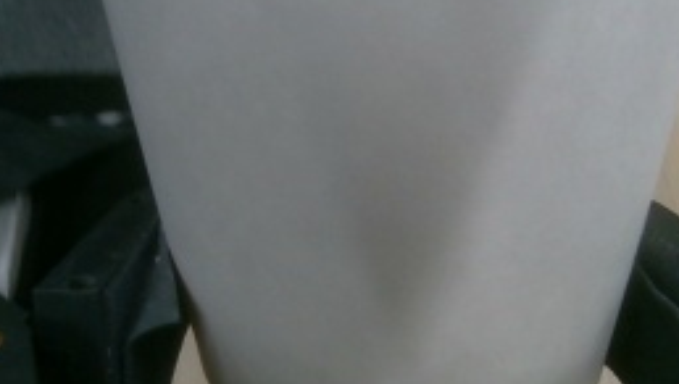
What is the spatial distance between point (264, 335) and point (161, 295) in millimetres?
16

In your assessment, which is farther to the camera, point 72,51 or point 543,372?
point 72,51

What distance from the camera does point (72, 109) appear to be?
0.392m

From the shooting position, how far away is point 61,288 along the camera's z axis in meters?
0.065

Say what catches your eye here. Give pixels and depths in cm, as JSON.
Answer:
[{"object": "cup wall", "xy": [403, 153], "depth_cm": 5.2}]

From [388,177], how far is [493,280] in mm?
17

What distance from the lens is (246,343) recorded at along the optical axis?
0.069 metres

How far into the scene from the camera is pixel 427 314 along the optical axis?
0.201 ft

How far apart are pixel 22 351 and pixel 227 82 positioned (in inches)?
1.52

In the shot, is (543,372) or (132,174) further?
(132,174)

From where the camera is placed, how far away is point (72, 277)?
67 mm

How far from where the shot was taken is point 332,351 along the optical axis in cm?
6.4

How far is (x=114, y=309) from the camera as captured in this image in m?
0.066

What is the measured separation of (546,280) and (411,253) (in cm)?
1.6

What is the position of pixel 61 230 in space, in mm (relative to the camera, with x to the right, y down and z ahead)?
(-140, 19, 285)

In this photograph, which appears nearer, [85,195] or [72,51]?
[85,195]

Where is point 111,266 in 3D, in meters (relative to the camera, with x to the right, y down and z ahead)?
(-0.028, 0.009, 0.069)

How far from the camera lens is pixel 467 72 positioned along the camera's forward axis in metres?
0.049
